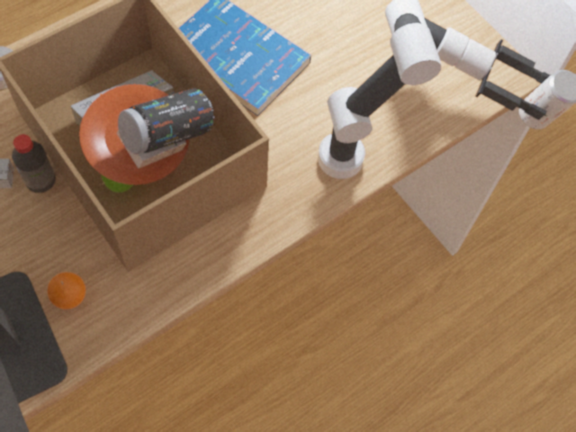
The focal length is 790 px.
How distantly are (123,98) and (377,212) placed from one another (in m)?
1.183

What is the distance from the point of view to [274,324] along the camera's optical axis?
89.55 inches

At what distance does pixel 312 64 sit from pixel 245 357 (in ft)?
3.128

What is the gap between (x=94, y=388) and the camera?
2169 millimetres

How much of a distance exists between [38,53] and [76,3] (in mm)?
1452

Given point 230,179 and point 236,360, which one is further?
point 236,360

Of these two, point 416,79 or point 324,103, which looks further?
point 324,103

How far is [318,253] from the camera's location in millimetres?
2380

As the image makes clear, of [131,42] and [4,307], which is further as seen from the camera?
[131,42]

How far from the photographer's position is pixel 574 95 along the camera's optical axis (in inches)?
55.46

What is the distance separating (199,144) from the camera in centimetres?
151.0

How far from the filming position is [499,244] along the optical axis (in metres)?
2.421

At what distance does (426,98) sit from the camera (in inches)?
62.42

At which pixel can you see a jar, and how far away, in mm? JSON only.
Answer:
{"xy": [165, 121], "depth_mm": 1302}

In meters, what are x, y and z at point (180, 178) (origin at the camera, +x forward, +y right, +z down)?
(1.475, -0.200, -0.070)

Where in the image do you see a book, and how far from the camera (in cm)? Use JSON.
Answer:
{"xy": [245, 53], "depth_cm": 158.2}

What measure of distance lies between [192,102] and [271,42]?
1.076 ft

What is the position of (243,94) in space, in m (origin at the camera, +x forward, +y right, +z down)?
(1.537, -0.087, -0.235)

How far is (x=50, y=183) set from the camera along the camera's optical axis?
4.744 ft
